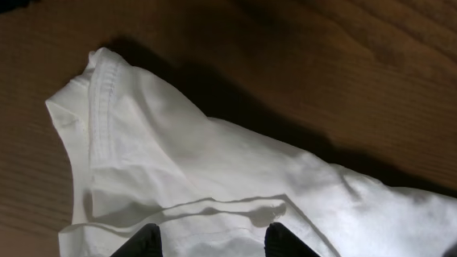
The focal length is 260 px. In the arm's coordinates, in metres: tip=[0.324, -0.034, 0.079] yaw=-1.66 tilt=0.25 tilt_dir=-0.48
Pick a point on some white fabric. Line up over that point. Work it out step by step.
White fabric: pixel (175, 170)
Spot straight below the gripper: (202, 173)
Error right in the picture ≈ -0.016 m
Error up in the picture ≈ 0.001 m
Picture right, in the arm's axes = (cos(yaw), sin(yaw)) = (cos(-1.66), sin(-1.66)) = (-0.089, -0.996)
Picture up, in the arm's axes = (-sin(yaw), cos(yaw)) = (0.996, -0.089)
Move = error right * picture right + error up * picture up = -0.016 * (-0.089, -0.996) + 0.001 * (0.996, -0.089) = (0.002, 0.016) m
Goal = tip + move = (0.324, -0.034) + (0.002, 0.016) = (0.326, -0.018) m
Distance to move = sqrt(0.002^2 + 0.016^2) = 0.016 m
Lined up before moving (within 0.02 m)? 0.016 < 0.02, so yes
